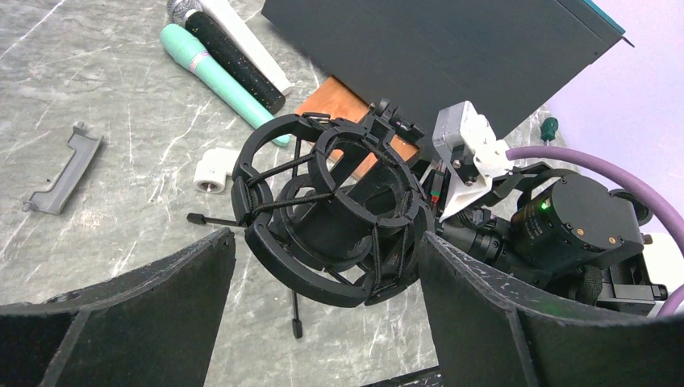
Is the spot at (156,118) nearer to the point the photo was taken from than the grey bracket at (64,176)? Return a boolean.
False
How far is the spot at (394,93) from where the picture was taken? No need to be exact.
About 57 centimetres.
Need to know the nearer one: the spot at (150,336) or the spot at (606,24).
The spot at (150,336).
